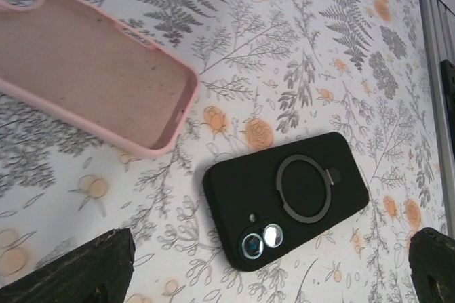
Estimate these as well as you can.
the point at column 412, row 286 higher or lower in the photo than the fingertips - Lower.
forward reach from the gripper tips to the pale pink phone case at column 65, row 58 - 4.2in.
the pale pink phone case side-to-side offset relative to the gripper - Left by 4.9in.
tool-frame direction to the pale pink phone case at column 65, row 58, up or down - Up.
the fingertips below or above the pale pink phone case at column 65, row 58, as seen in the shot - Below.
